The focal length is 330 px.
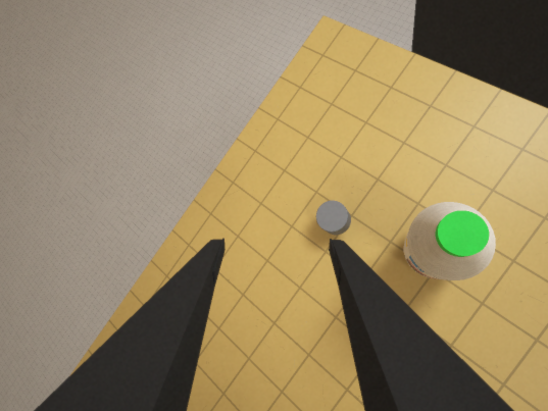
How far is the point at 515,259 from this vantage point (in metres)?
0.336

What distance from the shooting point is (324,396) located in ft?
1.224

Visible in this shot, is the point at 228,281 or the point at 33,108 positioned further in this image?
the point at 33,108

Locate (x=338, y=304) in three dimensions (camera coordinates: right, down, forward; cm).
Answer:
(7.7, 11.8, 38.7)

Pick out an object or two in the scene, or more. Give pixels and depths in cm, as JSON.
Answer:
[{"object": "bottle", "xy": [452, 239], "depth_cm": 21.2}, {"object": "cylinder", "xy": [333, 217], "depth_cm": 37.7}]

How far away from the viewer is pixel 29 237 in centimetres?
190.3

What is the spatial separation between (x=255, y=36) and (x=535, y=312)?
1.670 m

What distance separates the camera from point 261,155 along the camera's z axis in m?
0.462

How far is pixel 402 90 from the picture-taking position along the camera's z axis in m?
0.412

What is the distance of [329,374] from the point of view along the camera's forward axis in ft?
1.233

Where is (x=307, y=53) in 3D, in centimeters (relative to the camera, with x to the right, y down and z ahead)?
(4.9, -21.8, 46.9)

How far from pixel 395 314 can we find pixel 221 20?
6.407 ft

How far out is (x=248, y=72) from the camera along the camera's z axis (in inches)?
63.56

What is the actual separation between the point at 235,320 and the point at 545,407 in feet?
1.097

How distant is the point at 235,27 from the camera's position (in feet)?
5.576

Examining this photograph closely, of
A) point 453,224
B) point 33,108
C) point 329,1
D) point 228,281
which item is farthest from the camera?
point 33,108

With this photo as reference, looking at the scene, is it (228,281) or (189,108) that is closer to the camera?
(228,281)

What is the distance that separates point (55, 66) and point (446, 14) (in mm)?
2328
